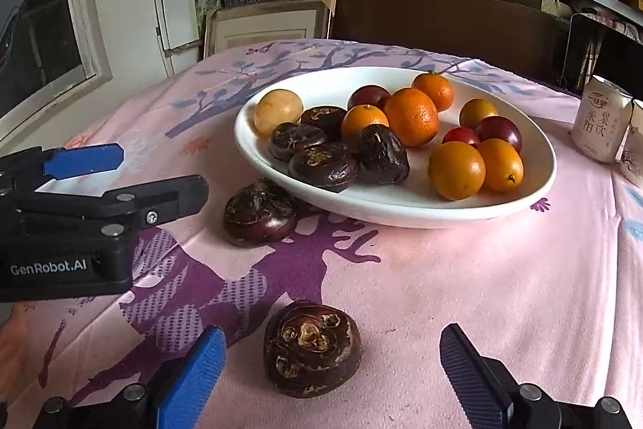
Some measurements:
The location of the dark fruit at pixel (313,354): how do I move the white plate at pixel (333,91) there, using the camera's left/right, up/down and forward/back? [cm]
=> Left by 0.7 centimeters / down by 20.2 centimeters / back by 18.8 centimeters.
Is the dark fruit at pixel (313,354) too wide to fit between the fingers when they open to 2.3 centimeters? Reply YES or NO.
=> YES.
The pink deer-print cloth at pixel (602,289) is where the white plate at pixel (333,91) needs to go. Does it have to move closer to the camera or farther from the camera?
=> Closer.
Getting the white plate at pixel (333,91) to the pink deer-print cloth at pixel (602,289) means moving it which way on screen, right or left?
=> Right.
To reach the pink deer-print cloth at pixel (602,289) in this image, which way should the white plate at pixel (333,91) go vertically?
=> Down.
